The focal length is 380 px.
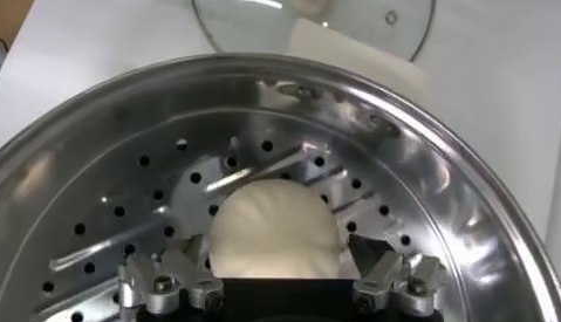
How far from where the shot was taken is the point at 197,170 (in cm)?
23.8

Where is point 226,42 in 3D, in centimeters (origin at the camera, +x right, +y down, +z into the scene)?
(-5.8, -12.7, 40.5)

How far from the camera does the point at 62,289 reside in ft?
0.708

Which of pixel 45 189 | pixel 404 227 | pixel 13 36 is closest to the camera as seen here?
pixel 45 189

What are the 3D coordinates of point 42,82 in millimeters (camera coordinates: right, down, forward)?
(-240, -79, 370)

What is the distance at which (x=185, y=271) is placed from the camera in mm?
159

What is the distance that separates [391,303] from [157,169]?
152 mm

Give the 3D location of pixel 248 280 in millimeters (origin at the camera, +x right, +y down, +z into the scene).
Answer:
(-14, 50, 161)

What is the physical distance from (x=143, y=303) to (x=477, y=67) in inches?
17.40

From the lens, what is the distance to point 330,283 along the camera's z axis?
0.528 ft

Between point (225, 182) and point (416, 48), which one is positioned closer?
point (225, 182)

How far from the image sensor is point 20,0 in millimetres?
1084

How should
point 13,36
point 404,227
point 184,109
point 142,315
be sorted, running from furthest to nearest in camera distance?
point 13,36 > point 404,227 > point 184,109 > point 142,315

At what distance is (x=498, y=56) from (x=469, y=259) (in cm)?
30.9

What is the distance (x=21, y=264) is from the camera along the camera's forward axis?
20.3 centimetres

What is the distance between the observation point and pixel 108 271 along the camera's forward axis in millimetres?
230

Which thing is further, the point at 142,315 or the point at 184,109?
the point at 184,109

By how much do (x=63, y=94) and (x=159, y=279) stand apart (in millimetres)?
301

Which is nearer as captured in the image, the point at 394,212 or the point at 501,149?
the point at 394,212

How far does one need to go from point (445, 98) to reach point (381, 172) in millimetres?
221

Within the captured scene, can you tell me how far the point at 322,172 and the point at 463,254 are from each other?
10.0 centimetres

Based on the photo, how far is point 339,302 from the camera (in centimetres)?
15.2

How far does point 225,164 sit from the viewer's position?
0.790ft
